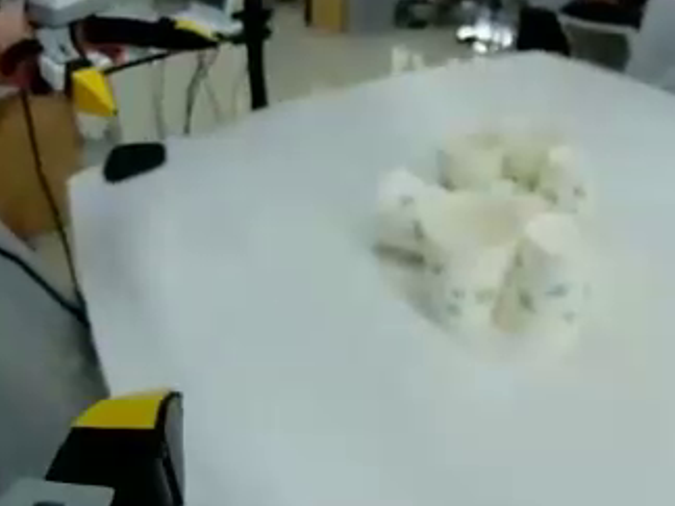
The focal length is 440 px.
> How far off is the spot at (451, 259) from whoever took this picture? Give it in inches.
11.2 inches
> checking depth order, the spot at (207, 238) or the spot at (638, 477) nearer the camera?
the spot at (638, 477)
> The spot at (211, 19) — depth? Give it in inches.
25.3 inches
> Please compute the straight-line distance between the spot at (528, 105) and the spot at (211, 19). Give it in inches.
22.8 inches
